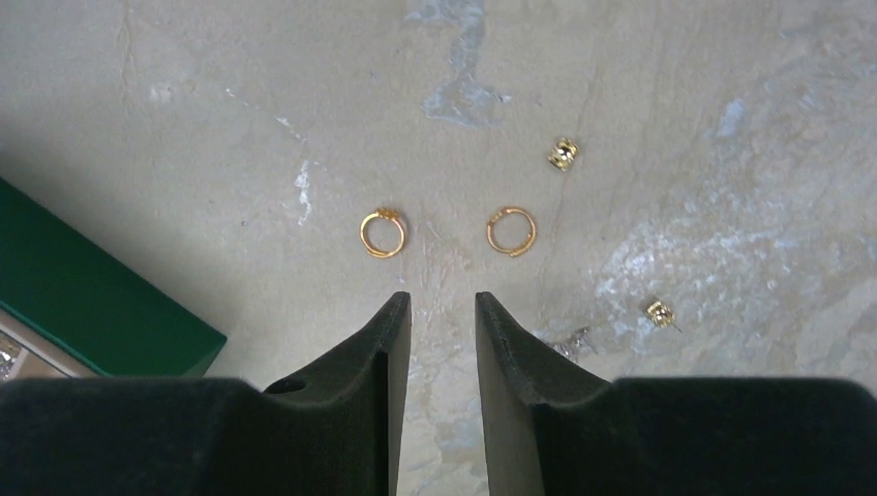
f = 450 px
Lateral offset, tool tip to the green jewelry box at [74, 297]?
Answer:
Left: 6.3 inches
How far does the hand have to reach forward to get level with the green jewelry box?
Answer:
Approximately 1.0 inches
